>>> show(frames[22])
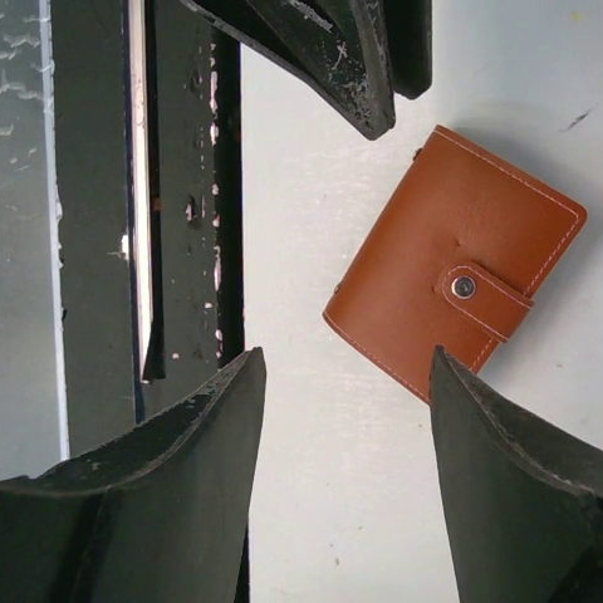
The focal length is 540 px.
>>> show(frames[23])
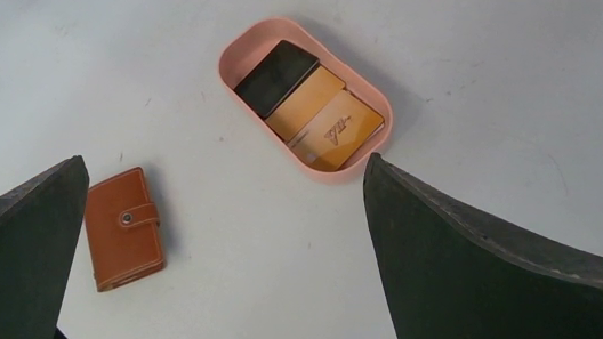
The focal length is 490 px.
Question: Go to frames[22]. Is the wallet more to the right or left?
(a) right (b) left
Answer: a

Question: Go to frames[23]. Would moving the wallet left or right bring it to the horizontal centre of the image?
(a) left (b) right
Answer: b

